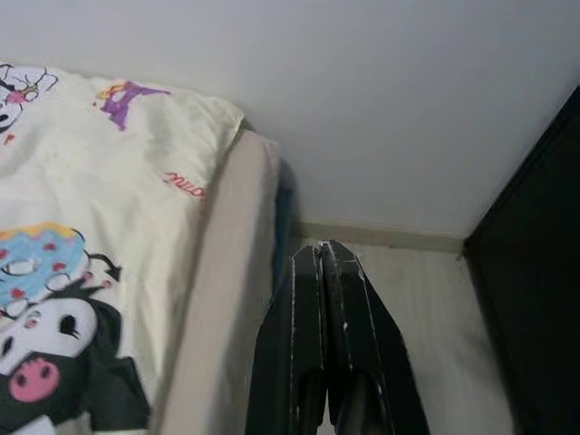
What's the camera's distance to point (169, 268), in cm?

47.5 centimetres.

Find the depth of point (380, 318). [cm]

7.4 centimetres.

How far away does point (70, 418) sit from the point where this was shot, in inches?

14.3 inches.

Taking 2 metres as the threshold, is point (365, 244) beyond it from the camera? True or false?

False.

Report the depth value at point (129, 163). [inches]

22.2 inches.

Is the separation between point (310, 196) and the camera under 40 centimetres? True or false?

False.

